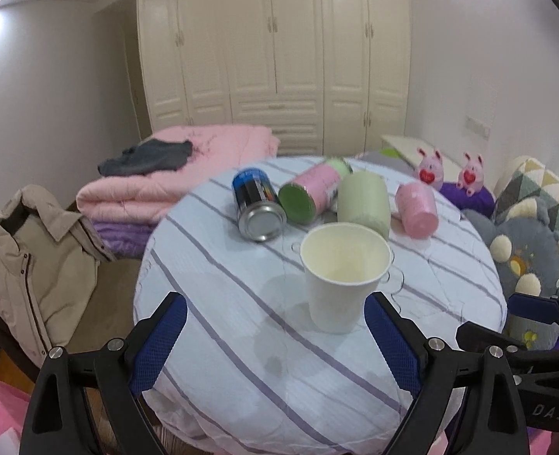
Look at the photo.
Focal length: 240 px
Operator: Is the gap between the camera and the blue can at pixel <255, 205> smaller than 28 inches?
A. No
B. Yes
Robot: B.
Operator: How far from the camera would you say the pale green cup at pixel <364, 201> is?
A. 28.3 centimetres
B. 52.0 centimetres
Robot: A.
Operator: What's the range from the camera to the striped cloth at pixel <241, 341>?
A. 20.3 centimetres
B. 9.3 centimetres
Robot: A.
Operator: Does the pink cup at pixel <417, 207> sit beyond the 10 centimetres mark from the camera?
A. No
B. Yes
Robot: B.
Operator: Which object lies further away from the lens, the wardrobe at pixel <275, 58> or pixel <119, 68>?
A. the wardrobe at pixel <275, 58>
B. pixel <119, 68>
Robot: B.
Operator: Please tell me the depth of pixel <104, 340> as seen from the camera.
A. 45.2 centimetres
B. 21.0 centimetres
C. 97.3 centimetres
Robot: A.
